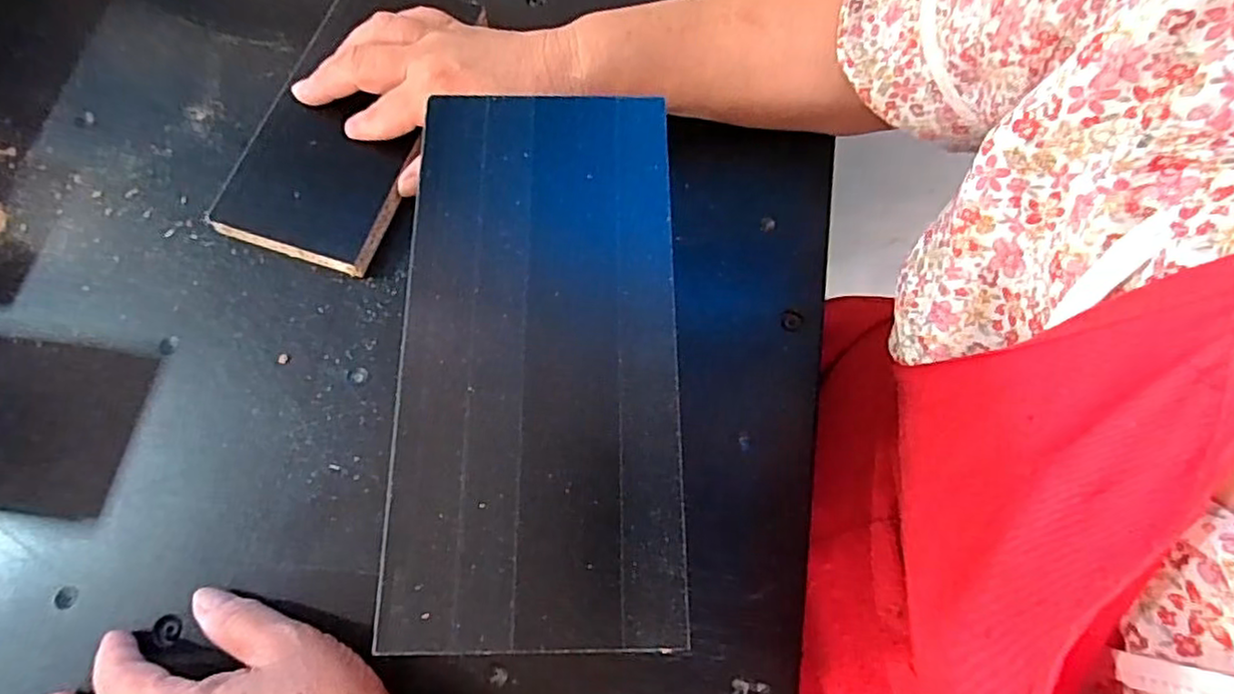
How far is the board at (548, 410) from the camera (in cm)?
21.4
